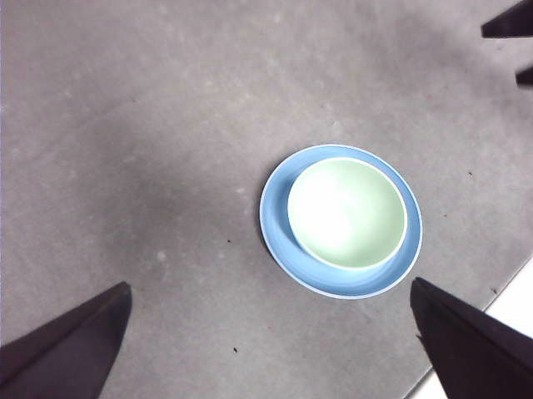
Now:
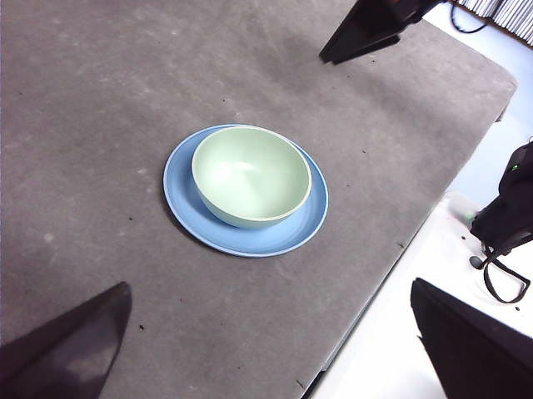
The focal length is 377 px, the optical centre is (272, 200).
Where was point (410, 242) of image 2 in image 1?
[505, 287]
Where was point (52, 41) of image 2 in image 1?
[160, 36]
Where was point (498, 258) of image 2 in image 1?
out of view
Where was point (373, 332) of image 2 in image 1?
hidden
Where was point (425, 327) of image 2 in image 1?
on the gripper
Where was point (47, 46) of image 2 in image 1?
[156, 42]
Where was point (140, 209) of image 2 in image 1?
[237, 231]
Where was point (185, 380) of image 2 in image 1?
out of view
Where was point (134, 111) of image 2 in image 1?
[235, 121]
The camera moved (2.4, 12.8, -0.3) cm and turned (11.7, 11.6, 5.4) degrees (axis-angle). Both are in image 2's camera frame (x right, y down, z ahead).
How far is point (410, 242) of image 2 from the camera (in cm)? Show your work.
In image 1: (505, 287)
Lens distortion: small
Corrected for the turn = (505, 287) rotated by (-11.7, -11.6, -5.4) degrees = (431, 341)
Disparity in y = 341 − 242 = 99 px
Pixels from centre = 341 − 200 = 141 px
Depth = (focal length × move down − pixels from centre × move ahead) ÷ disparity = (377 × 12.8 − 141 × (-0.3)) ÷ 99 = (4825.6 − (-42.3)) ÷ 99 = 4867.9 ÷ 99 = 49.2 cm
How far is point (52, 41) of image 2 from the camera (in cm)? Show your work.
In image 1: (160, 36)
Lens distortion: small
Corrected for the turn = (160, 36) rotated by (-11.7, -11.6, -5.4) degrees = (69, 126)
Disparity in y = 126 − 41 = 85 px
Pixels from centre = 126 − 200 = -74 px
Depth = (focal length × move down − pixels from centre × move ahead) ÷ disparity = (377 × 12.8 − (-74) × (-0.3)) ÷ 85 = (4825.6 − 22.2) ÷ 85 = 4803.4 ÷ 85 = 56.5 cm
